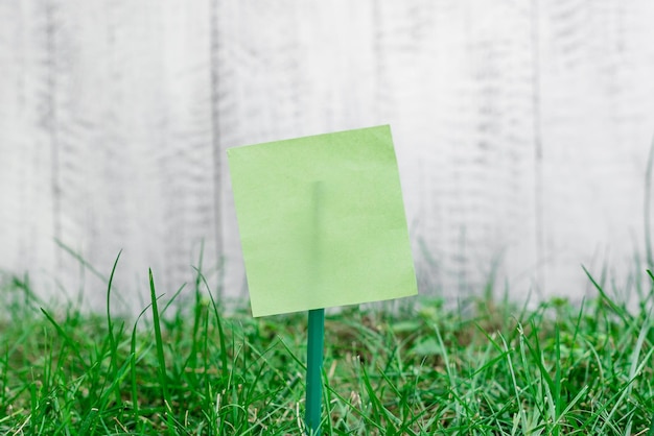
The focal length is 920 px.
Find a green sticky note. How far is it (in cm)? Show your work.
Location: (321, 220)
Opposite edges: (285, 141), (358, 301)
Size in pixels = sqrt((358 - 285)**2 + (301 - 141)**2) = 176 px
Actual size ~ 7.9 cm
Distance = focal length * actual size / size in pixels = 920 * 7.9 / 176 = 41.3 cm
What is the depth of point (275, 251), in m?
0.414
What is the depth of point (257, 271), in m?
0.413
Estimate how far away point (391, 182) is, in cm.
41.1
